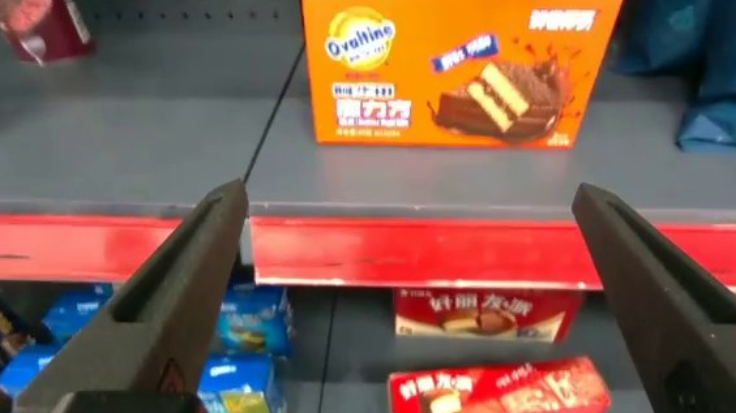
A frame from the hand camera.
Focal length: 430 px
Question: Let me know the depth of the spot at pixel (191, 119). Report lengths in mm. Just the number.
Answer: 334

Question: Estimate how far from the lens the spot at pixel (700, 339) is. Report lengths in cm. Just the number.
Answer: 7.1

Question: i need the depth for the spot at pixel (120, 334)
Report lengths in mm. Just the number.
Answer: 73

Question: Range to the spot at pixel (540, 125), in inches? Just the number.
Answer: 11.2

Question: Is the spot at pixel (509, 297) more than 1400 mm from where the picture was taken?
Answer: no

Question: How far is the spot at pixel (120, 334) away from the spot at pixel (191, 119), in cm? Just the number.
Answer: 29.2

